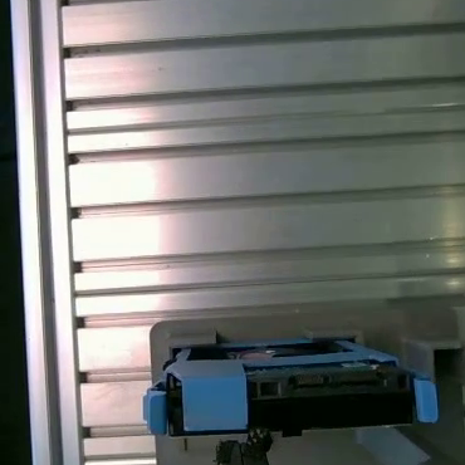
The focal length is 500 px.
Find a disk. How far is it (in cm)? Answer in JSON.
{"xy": [312, 382], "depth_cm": 20.4}
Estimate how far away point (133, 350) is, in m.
0.359
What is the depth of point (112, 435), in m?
0.359
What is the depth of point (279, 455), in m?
0.345
